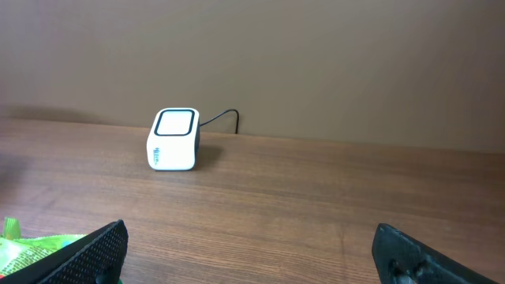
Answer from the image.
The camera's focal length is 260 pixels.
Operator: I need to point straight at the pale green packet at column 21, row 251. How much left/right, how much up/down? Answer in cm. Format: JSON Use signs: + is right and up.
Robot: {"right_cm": -23.8, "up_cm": -14.3}
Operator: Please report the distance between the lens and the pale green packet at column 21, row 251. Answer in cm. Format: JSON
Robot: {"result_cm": 26.4}
